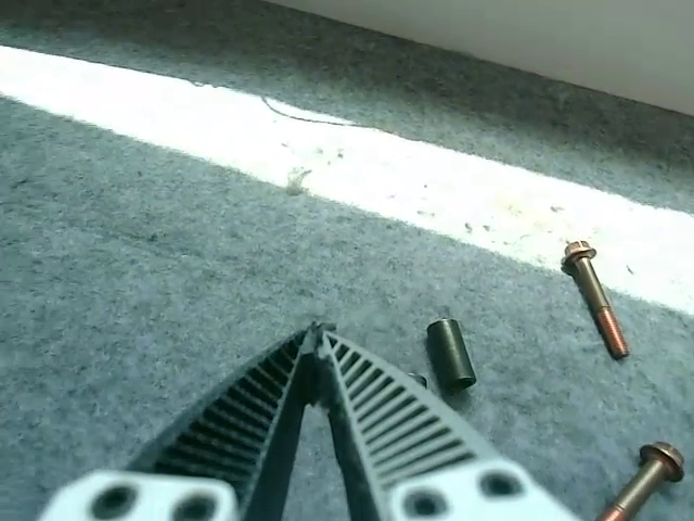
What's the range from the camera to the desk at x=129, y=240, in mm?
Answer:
281
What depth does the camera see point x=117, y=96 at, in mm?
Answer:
349
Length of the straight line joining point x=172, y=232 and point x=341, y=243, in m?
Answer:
0.10
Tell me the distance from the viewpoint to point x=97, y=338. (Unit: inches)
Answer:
10
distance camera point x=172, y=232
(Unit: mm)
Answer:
288
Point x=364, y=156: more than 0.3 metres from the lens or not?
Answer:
Yes
